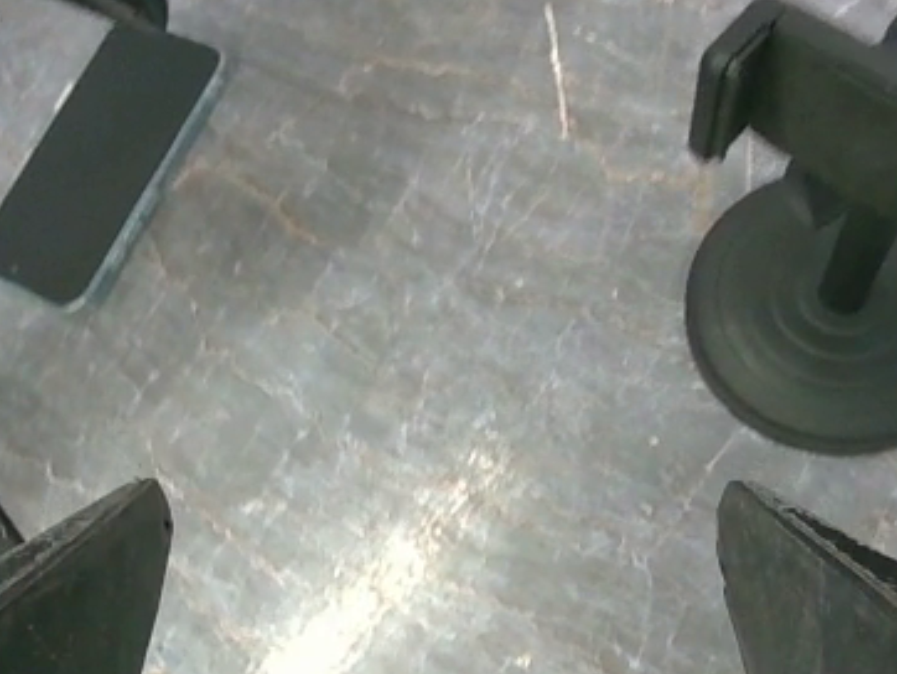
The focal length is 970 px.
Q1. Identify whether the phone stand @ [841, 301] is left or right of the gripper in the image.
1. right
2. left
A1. 1.

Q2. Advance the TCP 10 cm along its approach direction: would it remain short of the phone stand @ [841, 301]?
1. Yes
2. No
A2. 1.

